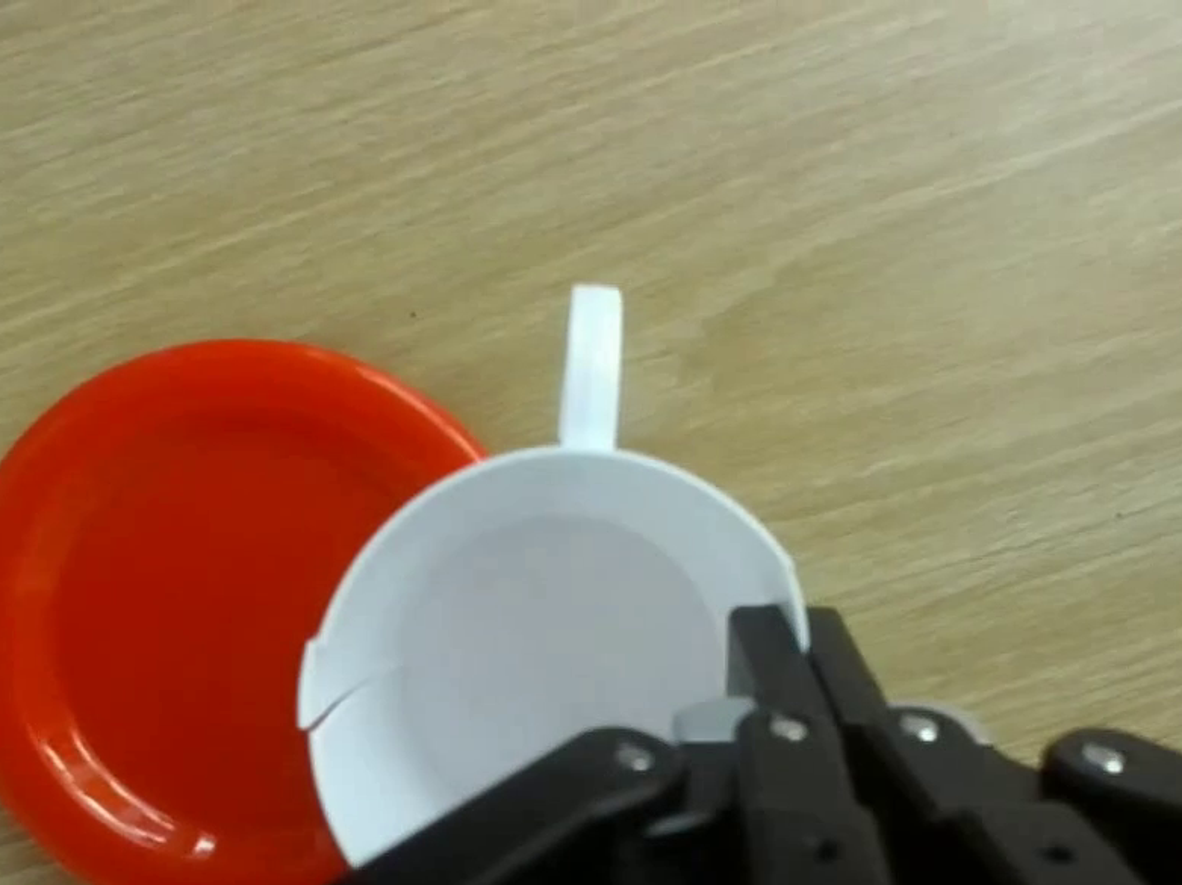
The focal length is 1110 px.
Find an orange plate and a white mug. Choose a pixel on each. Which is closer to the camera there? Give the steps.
Orange plate: at (124, 636), depth ≈ 25.9 cm
White mug: at (550, 636), depth ≈ 18.4 cm
Compare the depths: 18.4 < 25.9
Closer: white mug
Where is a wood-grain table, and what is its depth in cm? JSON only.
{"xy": [1140, 378], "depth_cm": 27.4}
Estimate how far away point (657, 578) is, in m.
0.182
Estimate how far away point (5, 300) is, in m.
0.258
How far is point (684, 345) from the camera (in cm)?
26.7
